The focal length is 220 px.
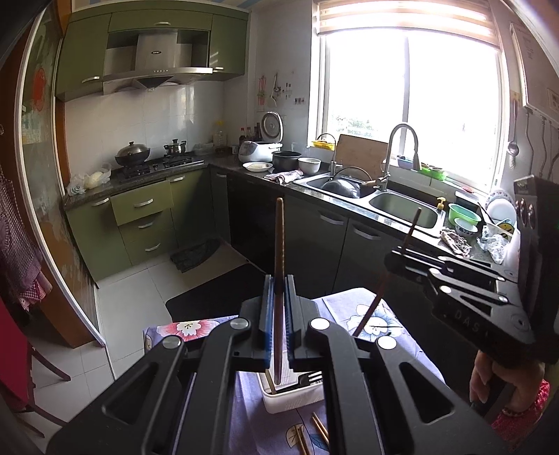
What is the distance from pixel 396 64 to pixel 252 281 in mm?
1904

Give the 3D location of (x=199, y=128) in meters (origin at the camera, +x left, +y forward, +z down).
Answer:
(0.831, 2.004, -1.076)

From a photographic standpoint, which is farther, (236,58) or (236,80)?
(236,80)

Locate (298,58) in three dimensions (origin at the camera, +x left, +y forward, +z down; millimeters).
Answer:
(-169, 1328, -1377)

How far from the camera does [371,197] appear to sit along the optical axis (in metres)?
1.020

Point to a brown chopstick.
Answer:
(278, 245)

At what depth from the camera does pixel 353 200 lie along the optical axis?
96.8cm

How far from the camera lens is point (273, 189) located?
1205 millimetres

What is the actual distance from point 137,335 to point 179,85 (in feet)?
7.246

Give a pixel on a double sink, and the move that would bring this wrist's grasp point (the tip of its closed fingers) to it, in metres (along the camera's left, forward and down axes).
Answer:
(402,207), offset (-0.701, 0.930, -0.161)

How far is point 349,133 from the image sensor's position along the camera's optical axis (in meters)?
1.443

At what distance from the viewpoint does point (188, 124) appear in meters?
1.896

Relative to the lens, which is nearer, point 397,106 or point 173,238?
point 397,106

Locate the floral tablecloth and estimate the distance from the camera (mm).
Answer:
[402,333], 426 mm

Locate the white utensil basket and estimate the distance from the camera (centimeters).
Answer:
[293, 399], 23.4 centimeters

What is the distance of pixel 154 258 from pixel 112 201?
673 millimetres

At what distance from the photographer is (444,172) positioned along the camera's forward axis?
0.969m

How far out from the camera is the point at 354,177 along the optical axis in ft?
4.205

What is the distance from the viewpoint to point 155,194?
4.459ft

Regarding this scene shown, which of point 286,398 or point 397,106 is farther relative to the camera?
point 397,106

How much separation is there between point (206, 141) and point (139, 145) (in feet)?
2.792

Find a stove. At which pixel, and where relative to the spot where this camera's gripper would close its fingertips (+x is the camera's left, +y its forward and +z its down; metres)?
[154, 165], offset (1.074, 1.461, -0.595)
